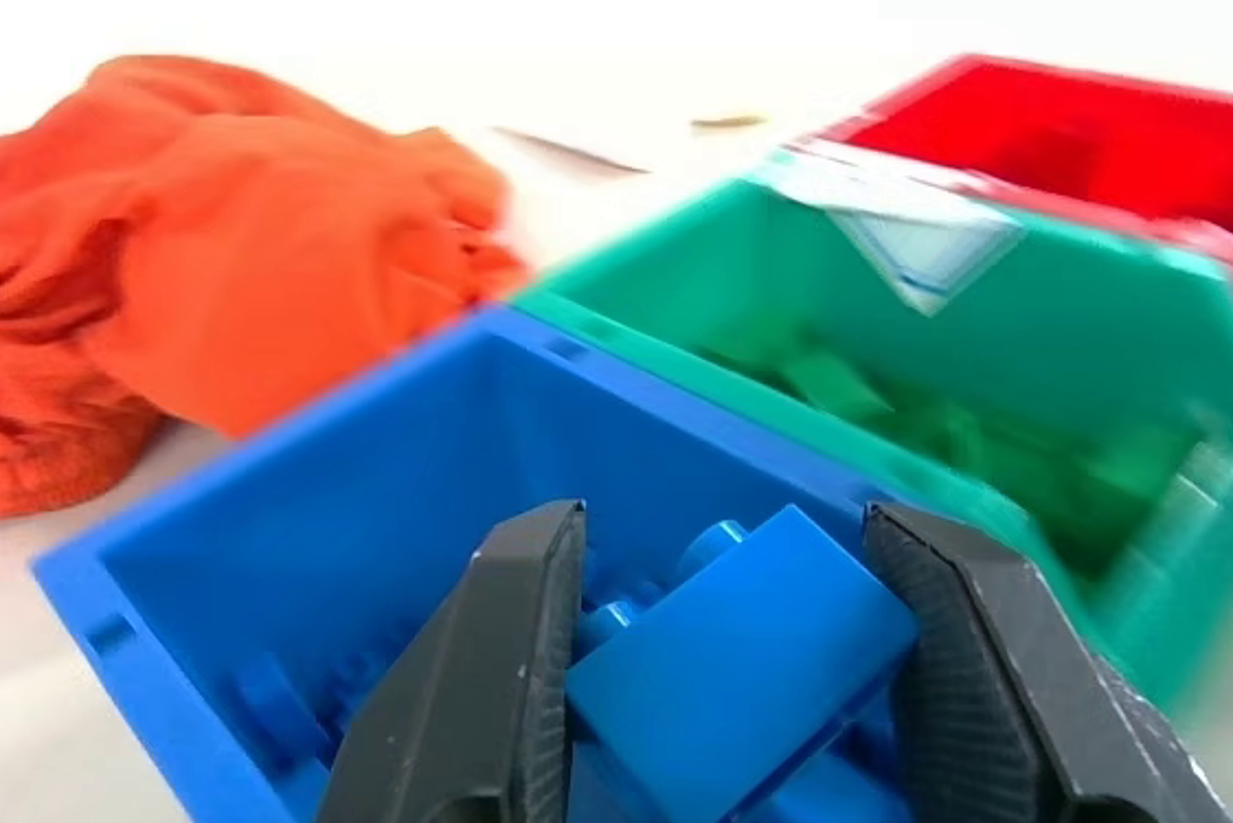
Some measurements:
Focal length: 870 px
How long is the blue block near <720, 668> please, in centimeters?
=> around 2.9 centimeters
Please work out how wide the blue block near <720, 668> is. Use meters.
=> Looks like 0.020 meters.
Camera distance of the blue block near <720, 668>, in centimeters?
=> Approximately 7.9 centimeters.
